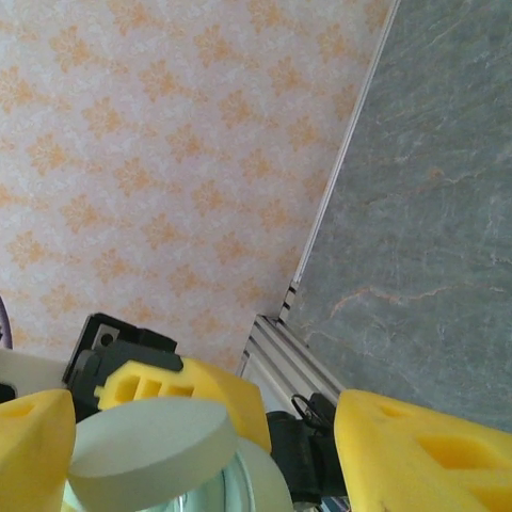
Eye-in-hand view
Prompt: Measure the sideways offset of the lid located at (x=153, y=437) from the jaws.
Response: Left: 11 mm.

